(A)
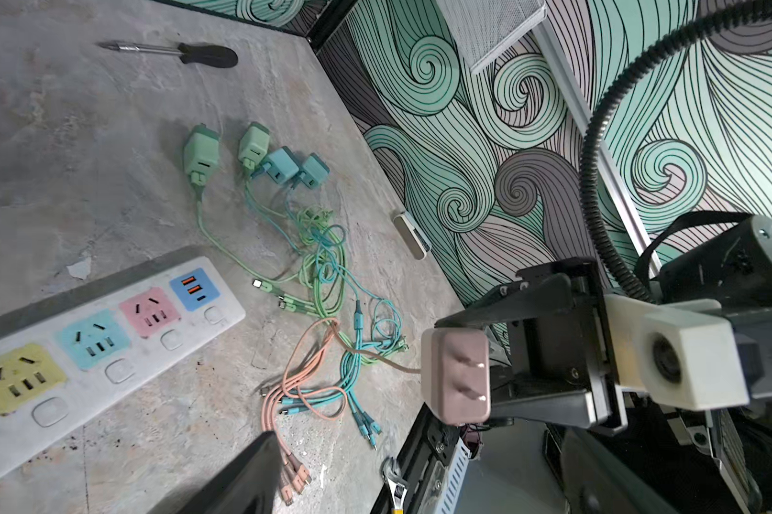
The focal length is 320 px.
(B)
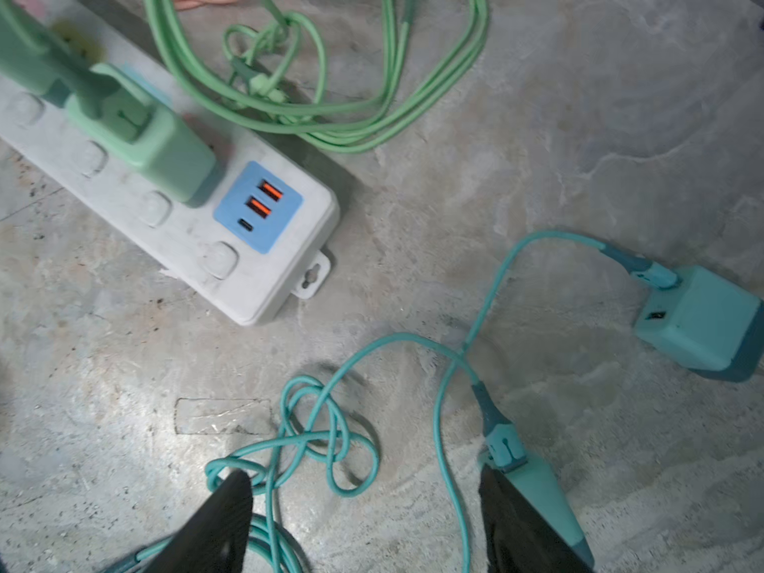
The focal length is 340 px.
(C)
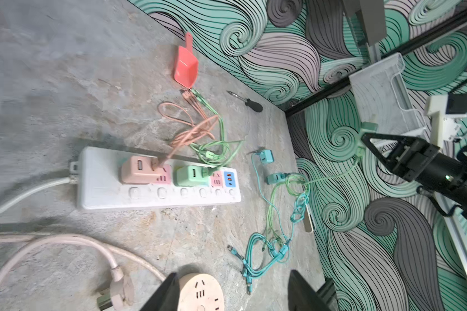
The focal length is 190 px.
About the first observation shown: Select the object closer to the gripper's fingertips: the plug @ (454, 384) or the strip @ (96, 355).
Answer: plug
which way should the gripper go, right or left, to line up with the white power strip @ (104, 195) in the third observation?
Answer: left
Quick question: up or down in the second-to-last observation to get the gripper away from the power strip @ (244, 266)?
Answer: down
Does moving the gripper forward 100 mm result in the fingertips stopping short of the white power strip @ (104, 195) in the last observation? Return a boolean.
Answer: true
